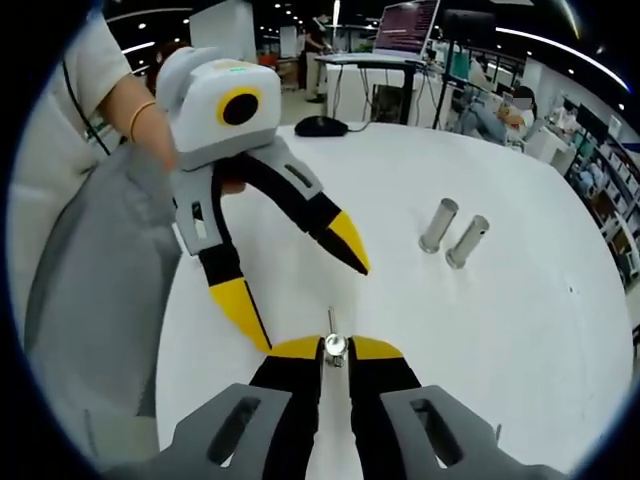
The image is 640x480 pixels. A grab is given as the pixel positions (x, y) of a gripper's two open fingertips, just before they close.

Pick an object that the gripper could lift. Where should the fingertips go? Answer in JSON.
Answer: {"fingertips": [[464, 219], [472, 267]]}

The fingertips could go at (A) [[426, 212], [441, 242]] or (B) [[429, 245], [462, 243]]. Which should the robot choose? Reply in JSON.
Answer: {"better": "A", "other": "slips"}

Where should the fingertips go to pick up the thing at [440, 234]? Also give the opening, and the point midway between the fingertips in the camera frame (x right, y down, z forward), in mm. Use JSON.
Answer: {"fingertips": [[422, 225], [454, 225]], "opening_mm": 41, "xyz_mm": [113, -20, 199]}

